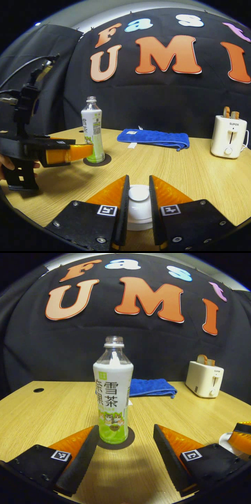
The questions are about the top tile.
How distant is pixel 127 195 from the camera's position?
96 millimetres

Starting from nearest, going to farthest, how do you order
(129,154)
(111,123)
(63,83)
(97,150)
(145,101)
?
(97,150)
(129,154)
(145,101)
(111,123)
(63,83)

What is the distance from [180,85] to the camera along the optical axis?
0.45 meters

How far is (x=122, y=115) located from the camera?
677 millimetres

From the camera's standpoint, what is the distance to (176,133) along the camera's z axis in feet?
1.65

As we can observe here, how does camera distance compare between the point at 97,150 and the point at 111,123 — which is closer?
the point at 97,150

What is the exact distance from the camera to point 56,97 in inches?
31.58

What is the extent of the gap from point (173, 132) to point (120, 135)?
276mm

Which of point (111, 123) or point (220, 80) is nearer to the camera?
point (220, 80)

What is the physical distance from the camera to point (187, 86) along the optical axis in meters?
0.43

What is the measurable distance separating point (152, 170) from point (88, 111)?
241 mm

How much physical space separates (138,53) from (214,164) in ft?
2.33

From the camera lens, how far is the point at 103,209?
2.40 inches

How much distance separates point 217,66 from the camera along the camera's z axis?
30.8cm

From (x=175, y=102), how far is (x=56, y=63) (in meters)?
1.06

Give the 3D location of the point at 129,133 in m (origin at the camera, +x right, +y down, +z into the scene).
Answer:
(0.021, 0.044, 0.545)

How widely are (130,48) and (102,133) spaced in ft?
2.07

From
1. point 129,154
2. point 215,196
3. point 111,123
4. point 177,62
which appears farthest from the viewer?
point 111,123

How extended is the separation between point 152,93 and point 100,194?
552 millimetres

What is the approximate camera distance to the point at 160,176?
0.764 feet

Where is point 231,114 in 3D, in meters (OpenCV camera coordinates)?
(0.441, -0.056, 0.302)

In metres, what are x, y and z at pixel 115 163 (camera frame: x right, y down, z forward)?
(-0.033, 0.127, 0.314)
